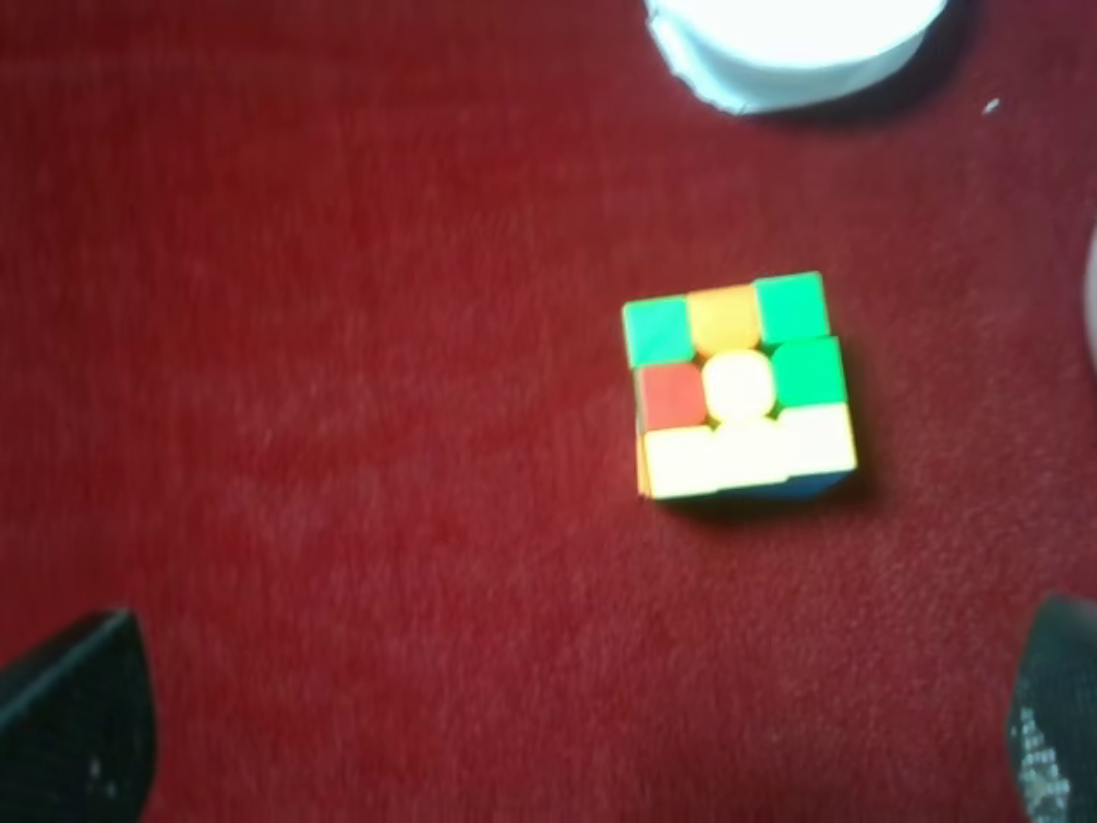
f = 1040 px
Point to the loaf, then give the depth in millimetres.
I don't see any loaf in this image.

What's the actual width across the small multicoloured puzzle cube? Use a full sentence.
Measured across, the small multicoloured puzzle cube comes to 55mm.

